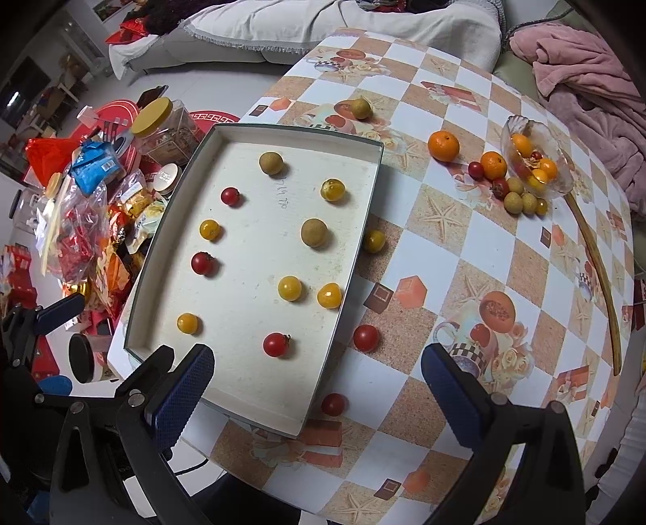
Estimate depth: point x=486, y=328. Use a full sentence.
Seen from the camera, point x=486, y=328 lies at a depth of 8.2 inches.
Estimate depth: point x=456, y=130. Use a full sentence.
Seen from the camera, point x=456, y=130 lies at a depth of 10.0 inches.
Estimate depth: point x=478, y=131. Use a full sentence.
Seen from the camera, point x=478, y=131 lies at a depth of 9.9 inches.
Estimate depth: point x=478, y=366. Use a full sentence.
Seen from the camera, point x=478, y=366 lies at a depth of 7.9 inches.
